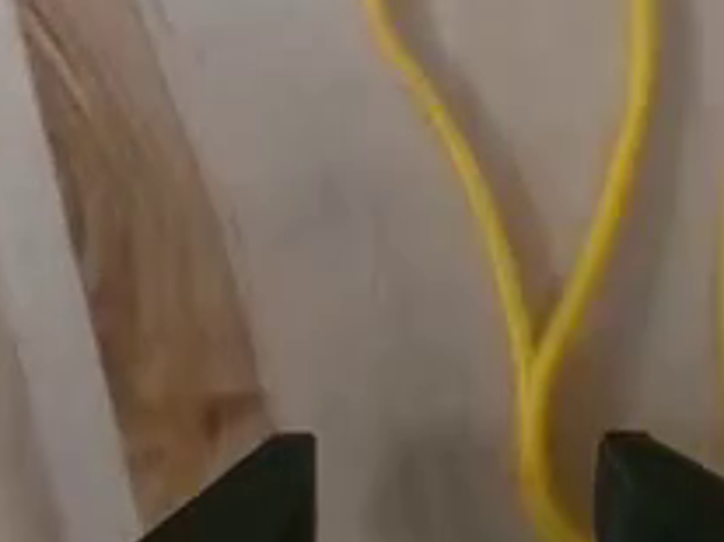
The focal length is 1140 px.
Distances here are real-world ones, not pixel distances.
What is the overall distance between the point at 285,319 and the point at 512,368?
2.4 cm

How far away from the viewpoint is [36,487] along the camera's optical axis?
119 millimetres

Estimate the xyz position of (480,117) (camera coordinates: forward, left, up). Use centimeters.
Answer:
(11.9, -1.2, 1.6)

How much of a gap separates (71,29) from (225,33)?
16 millimetres

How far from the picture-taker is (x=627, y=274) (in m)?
0.12

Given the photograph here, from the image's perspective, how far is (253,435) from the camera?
0.12 m

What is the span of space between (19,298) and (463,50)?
0.05m

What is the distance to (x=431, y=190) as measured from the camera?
119mm

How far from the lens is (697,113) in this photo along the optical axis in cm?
11.9

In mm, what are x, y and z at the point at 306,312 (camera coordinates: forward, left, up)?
(119, 6, -4)

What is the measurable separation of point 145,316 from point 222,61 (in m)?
0.03

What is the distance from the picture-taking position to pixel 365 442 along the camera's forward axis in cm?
11.9

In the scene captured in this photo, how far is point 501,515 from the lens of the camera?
120mm

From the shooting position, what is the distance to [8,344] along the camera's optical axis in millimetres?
119
